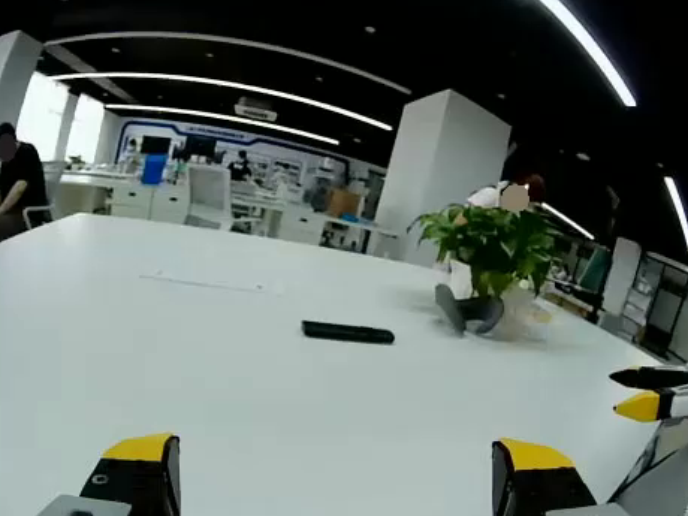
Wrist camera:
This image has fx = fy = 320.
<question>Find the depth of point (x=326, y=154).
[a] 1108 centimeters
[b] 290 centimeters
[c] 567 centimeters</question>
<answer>[c]</answer>
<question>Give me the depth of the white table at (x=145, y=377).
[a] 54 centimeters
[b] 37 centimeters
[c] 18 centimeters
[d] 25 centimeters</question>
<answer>[d]</answer>
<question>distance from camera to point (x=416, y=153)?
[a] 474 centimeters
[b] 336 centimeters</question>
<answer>[b]</answer>
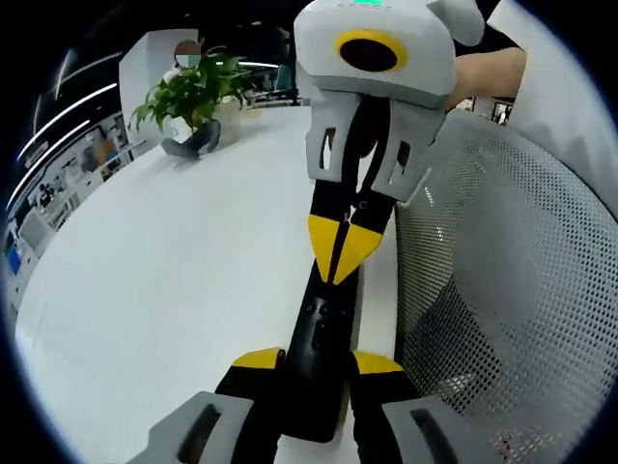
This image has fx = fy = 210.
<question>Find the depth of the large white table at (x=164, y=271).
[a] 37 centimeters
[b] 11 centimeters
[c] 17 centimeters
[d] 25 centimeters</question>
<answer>[c]</answer>
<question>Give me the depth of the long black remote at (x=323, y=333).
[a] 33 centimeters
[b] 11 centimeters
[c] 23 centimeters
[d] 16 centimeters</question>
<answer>[b]</answer>
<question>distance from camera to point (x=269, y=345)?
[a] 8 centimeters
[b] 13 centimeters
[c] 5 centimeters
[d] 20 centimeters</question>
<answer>[b]</answer>
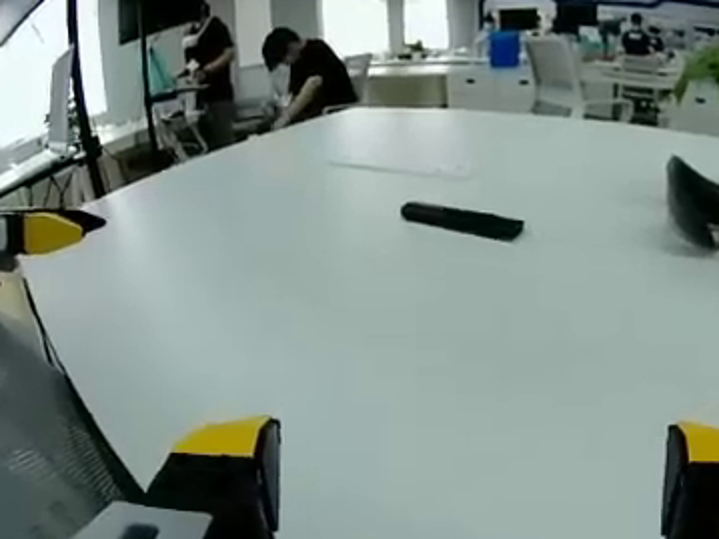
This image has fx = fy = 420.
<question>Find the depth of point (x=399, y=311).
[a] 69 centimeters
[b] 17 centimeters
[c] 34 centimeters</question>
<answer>[c]</answer>
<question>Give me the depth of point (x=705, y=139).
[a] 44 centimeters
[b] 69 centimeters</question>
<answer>[b]</answer>
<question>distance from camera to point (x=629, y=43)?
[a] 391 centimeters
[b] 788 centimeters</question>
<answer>[a]</answer>
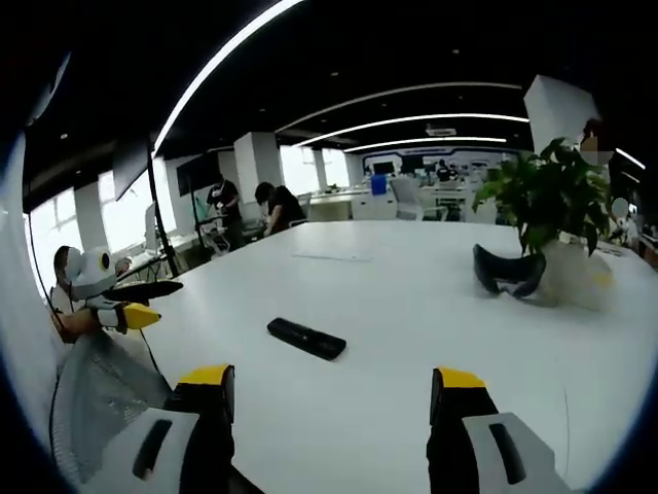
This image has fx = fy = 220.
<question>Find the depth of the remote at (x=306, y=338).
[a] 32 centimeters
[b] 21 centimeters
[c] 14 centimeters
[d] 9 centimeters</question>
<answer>[a]</answer>
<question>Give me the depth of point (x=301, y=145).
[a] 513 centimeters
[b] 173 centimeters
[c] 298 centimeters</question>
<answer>[a]</answer>
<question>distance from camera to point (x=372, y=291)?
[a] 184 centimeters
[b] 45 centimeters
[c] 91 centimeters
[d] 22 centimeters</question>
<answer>[b]</answer>
